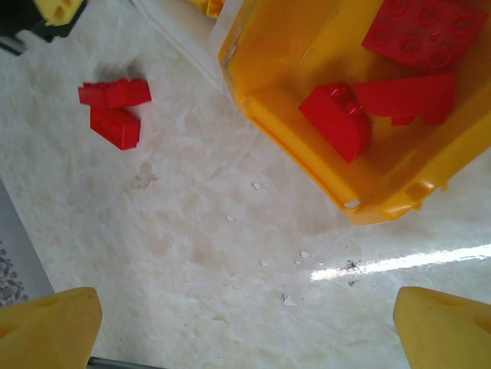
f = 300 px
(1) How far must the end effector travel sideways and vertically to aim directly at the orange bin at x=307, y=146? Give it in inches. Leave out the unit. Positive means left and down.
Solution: [-1.5, -0.6]
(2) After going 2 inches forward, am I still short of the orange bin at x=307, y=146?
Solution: Yes.
